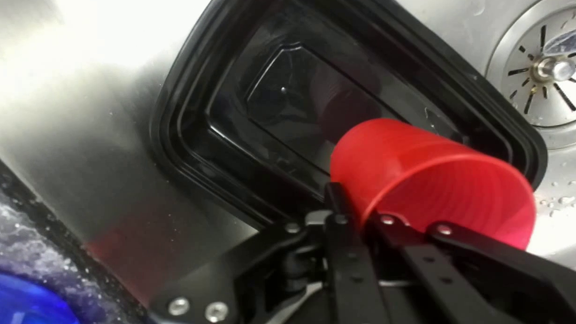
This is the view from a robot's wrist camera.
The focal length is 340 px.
Tell me the distance between the camera and the point at column 249, row 197. Give it in cm.
From the viewpoint of this photo, the point at column 249, row 197 is 23.5 centimeters away.
Tell me the distance between the camera and the point at column 528, row 68. Give it in cm.
From the viewpoint of this photo, the point at column 528, row 68 is 24.1 centimeters away.
Tell me the distance between the camera and the point at column 191, row 243. Give it in cm.
From the viewpoint of this photo, the point at column 191, row 243 is 22.0 centimeters away.
Tell me the distance between the camera and the point at column 108, row 169. Give it in cm.
From the viewpoint of this photo, the point at column 108, row 169 is 18.0 centimeters away.
Tell me the distance between the camera and the point at column 563, row 296. Give it in cm.
From the viewpoint of this photo, the point at column 563, row 296 is 9.1 centimeters away.
